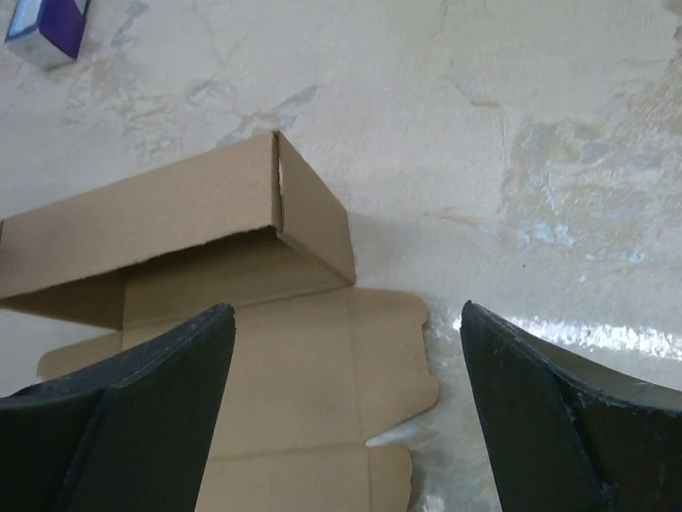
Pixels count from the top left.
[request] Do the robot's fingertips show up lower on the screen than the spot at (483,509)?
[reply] No.
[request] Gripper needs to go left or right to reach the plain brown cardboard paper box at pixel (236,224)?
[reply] Left.
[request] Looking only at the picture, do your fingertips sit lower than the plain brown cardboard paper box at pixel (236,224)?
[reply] Yes.
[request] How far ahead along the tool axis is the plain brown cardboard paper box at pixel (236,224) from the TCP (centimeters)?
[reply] 4.3 cm.
